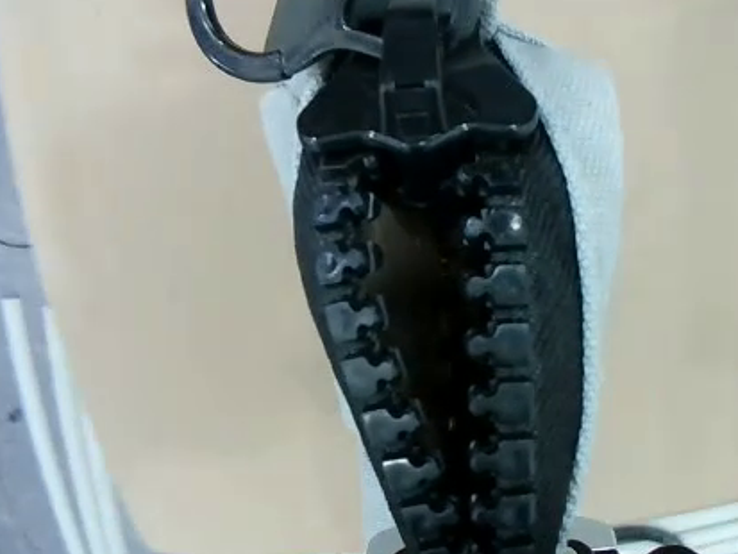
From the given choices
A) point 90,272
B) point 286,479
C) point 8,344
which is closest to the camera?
point 90,272

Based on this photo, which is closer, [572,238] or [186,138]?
[572,238]

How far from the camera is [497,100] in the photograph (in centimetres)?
9.8

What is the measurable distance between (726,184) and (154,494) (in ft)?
1.411

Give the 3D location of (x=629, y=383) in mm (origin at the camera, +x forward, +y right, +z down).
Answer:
(375, 161, 67)

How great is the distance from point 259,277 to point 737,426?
32.7 cm

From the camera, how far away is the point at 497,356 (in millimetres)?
89

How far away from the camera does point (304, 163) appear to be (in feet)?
0.335

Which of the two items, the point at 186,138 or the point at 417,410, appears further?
the point at 186,138

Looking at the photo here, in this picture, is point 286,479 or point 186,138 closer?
point 186,138

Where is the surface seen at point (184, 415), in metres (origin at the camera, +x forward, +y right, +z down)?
(0.407, -0.122, 0.090)

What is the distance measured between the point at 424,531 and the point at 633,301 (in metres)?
0.299

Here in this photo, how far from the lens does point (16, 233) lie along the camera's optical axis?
4.390 ft

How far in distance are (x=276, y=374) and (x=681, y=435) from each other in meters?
0.268

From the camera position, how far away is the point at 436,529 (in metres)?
0.096

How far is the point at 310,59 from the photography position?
0.385 ft

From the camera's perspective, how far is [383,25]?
4.27 inches

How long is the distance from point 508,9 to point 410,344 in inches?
10.25

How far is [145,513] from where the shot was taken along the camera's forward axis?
17.47 inches

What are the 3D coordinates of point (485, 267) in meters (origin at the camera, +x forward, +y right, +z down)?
(0.091, 0.016, -0.001)

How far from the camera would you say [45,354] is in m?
1.425

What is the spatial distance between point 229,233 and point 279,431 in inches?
5.22

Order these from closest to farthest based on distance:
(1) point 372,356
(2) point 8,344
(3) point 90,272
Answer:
1. (1) point 372,356
2. (3) point 90,272
3. (2) point 8,344
